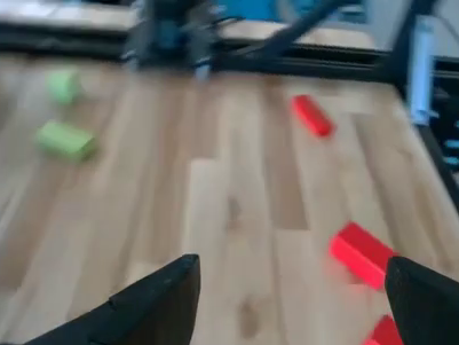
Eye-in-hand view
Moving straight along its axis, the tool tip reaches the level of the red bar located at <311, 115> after 42.7 centimeters.
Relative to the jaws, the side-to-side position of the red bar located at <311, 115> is 5.0 centimeters right.
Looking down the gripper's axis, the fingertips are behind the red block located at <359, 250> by 22.0 centimeters.
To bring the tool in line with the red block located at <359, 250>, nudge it right.
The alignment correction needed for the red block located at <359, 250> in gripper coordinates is 7.7 centimeters right and 10.0 centimeters down.
